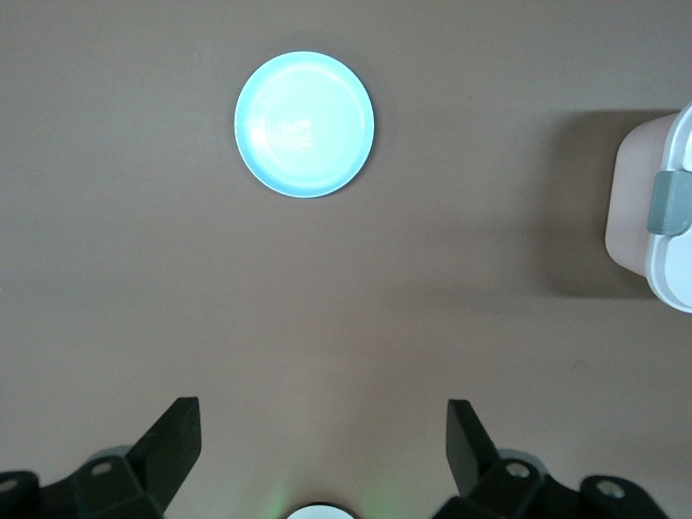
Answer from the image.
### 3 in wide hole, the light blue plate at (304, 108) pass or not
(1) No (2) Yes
1

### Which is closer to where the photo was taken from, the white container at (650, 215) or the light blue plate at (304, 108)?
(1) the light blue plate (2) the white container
2

